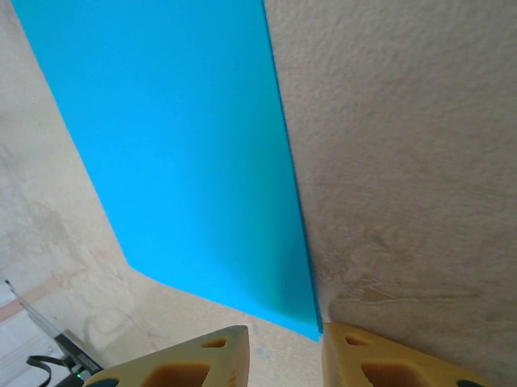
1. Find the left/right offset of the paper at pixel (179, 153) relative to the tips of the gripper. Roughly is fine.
For the paper at pixel (179, 153): 3 cm left.
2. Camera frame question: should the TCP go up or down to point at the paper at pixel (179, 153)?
That's a move up.
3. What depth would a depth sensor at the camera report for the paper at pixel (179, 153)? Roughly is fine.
It's 10 cm away.
